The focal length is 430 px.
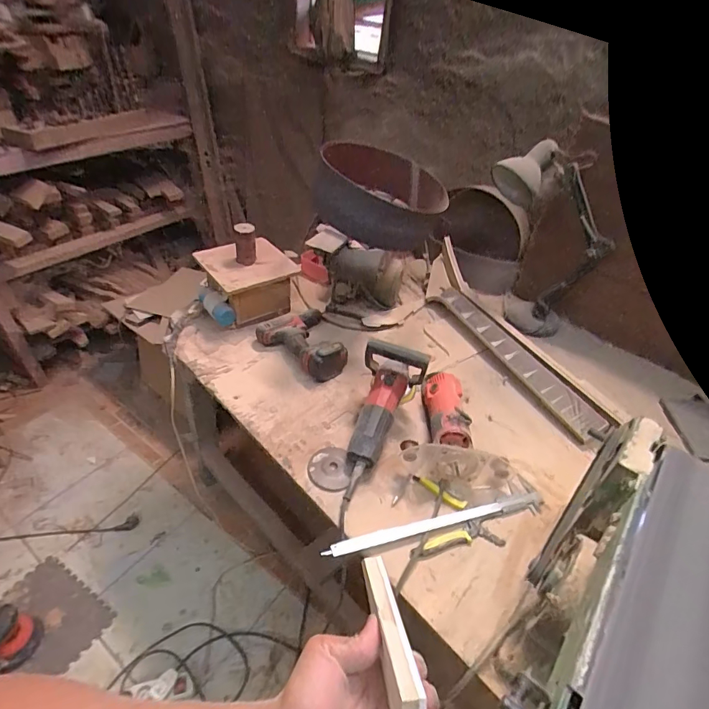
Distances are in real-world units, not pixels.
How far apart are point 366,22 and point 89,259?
1.460 metres

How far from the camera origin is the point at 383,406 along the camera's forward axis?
2.631 ft

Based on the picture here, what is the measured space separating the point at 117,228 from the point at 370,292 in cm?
128.5

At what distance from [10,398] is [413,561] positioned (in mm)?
1823

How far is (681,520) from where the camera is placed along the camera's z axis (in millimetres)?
452

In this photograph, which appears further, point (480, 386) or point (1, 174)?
point (1, 174)

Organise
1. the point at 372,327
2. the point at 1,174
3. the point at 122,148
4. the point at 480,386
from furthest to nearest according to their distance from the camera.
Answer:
1. the point at 122,148
2. the point at 1,174
3. the point at 372,327
4. the point at 480,386

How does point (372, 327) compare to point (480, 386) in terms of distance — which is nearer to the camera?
point (480, 386)

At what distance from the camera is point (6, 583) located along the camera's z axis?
3.961ft

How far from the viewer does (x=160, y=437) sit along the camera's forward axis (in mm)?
1569

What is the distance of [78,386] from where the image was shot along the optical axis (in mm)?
1788

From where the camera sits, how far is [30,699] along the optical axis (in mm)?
285

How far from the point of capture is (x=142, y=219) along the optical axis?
1.795 meters

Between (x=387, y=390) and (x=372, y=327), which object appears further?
(x=372, y=327)

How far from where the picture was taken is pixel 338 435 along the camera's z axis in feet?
2.751

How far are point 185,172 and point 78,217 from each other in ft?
1.557

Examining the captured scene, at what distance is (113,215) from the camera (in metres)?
1.745

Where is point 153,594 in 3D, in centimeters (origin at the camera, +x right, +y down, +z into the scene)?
(-57.2, 68.4, 121.7)

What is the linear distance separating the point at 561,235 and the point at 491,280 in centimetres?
20.4

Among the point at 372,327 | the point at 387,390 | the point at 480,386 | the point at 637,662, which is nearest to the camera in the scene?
the point at 637,662

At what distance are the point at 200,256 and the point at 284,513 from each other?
0.848 meters

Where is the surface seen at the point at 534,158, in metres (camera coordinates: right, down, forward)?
(0.395, -0.430, 0.940)

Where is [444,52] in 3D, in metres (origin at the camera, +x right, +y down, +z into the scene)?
(0.241, -0.804, 1.138)
